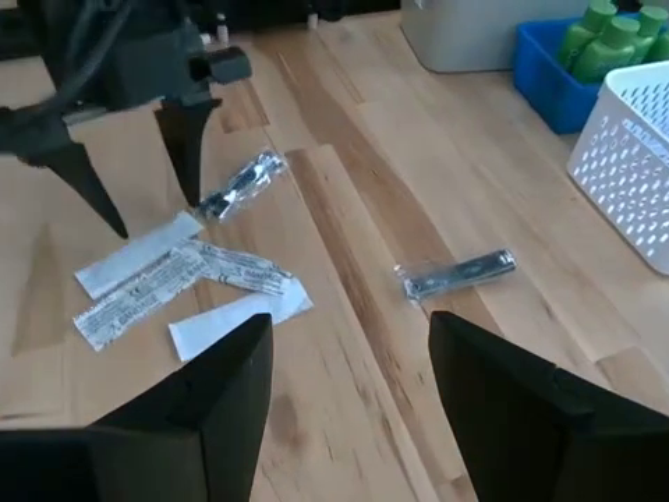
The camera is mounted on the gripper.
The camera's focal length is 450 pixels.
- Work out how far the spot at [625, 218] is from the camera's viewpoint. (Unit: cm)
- 35.2 centimeters
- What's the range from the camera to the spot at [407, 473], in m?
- 0.246 meters
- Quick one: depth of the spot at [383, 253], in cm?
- 33.6 centimeters
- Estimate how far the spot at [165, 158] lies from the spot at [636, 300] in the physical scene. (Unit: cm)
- 37.9 centimeters
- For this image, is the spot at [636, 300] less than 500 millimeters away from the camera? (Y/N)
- Y
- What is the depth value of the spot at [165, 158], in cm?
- 37.9 centimeters
